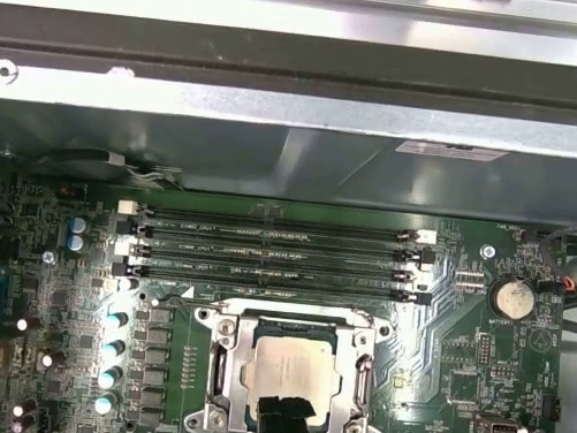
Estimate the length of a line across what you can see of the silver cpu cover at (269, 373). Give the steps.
Physical size ≈ 8.3 cm
Opposite edges: (208, 368), (371, 382)
Size in pixels = √((371 - 208)² + (382 - 368)²) = 164 px
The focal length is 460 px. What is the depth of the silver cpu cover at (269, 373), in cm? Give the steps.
Distance = focal length × physical size / size in pixels = 460 × 8.3 / 164 = 23.3 cm
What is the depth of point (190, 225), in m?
0.236
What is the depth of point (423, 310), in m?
0.239
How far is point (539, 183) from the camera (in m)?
0.160
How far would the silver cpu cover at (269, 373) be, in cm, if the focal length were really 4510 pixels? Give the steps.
Distance = focal length × physical size / size in pixels = 4510 × 8.3 / 164 = 228.2 cm
